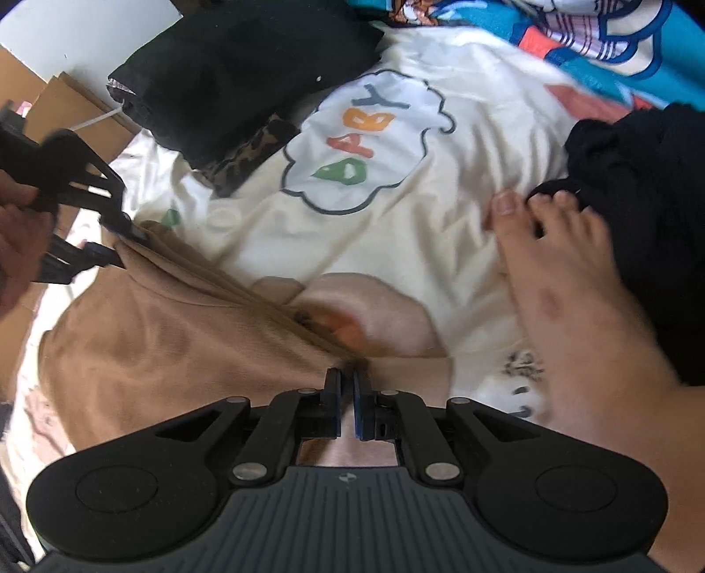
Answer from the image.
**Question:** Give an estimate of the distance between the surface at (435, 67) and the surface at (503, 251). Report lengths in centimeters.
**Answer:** 21 cm

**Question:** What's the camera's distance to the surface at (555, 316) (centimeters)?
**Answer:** 15 cm

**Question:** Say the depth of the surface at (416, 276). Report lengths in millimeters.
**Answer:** 188 mm

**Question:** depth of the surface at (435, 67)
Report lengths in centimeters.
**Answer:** 26 cm

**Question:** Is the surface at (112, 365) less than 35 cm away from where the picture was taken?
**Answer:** yes

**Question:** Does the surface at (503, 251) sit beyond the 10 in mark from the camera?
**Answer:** no

